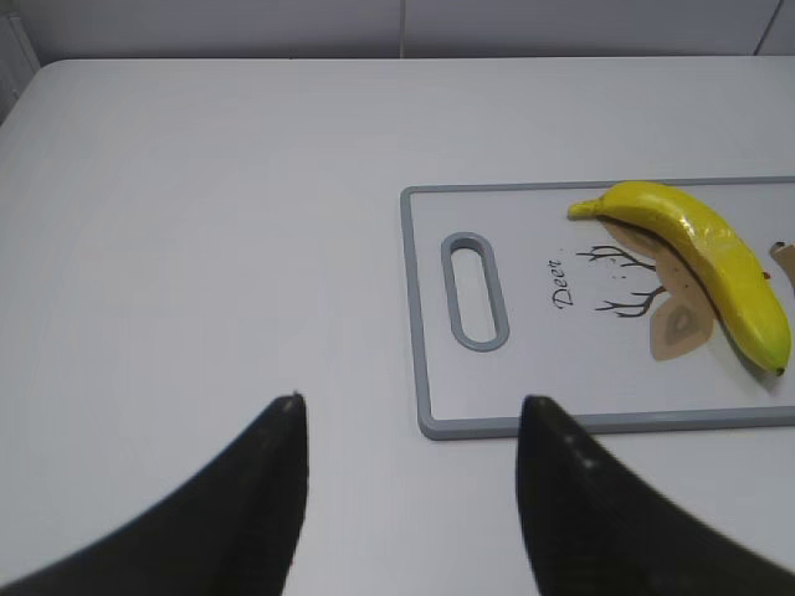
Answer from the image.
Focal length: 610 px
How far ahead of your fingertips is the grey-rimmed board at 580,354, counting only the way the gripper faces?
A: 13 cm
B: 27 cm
B
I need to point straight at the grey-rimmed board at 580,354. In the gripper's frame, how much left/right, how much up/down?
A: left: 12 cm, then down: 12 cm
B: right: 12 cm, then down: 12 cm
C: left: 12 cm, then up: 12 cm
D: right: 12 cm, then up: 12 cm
B
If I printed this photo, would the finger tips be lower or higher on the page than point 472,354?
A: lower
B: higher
A
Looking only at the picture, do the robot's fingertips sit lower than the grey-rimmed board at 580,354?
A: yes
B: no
A
